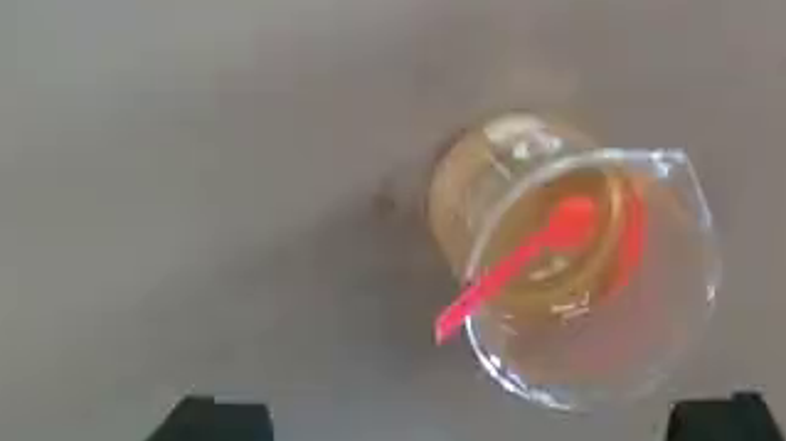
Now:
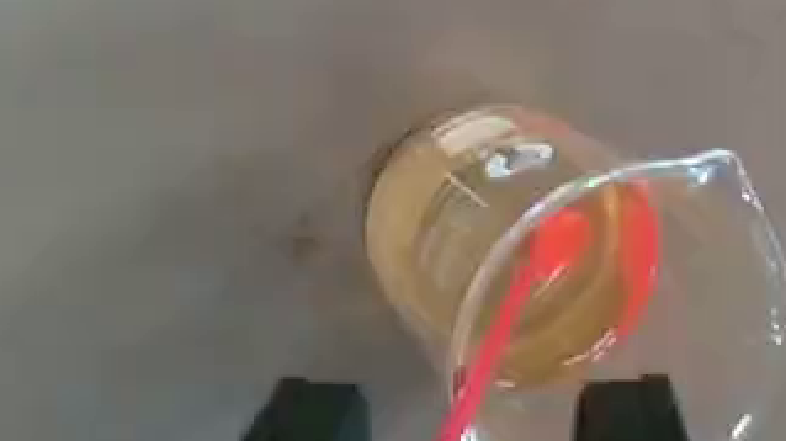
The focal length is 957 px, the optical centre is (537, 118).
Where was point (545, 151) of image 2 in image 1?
[557, 143]
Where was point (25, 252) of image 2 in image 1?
[186, 178]
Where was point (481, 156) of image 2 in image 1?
[512, 143]
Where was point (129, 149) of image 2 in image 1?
[266, 114]
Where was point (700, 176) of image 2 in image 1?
[663, 170]
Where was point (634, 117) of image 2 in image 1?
[646, 137]
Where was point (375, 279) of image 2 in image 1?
[431, 236]
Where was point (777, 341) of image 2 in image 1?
[707, 299]
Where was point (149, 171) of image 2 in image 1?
[278, 131]
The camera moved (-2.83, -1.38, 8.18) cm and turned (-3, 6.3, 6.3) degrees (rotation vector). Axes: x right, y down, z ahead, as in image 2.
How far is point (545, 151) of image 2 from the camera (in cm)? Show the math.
In image 1: (557, 143)
Lens distortion: small
Corrected for the turn = (557, 143) rotated by (3, -6.3, -6.3) degrees = (452, 96)
Disparity in x = 452 - 545 = -93 px
Pixels from centre = 452 - 537 = -85 px
Depth = (focal length * move right - pixels from centre * move ahead) / disparity = (957 * (-2.83) - (-85) * 8.18) / (-93) = (-2708.31 - (-695.3)) / (-93) = -2013.01 / (-93) = 21.6 cm
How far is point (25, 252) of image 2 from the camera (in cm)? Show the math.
In image 1: (186, 178)
Lens distortion: small
Corrected for the turn = (186, 178) rotated by (3, -6.3, -6.3) degrees = (69, 175)
Disparity in y = 175 - 252 = -77 px
Pixels from centre = 175 - 118 = 57 px
Depth = (focal length * move down - pixels from centre * move ahead) / disparity = (957 * (-1.38) - 57 * 8.18) / (-77) = (-1320.66 - 466.26) / (-77) = -1786.92 / (-77) = 23.2 cm
